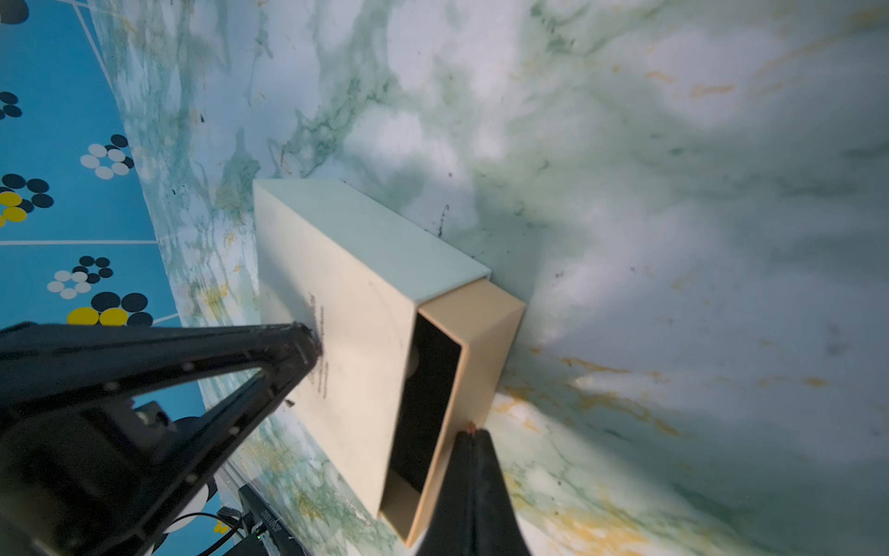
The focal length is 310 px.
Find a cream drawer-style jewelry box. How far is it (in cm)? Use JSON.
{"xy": [412, 317], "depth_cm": 8.3}
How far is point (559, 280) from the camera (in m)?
0.09
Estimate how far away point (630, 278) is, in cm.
8.0
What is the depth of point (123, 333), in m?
0.10
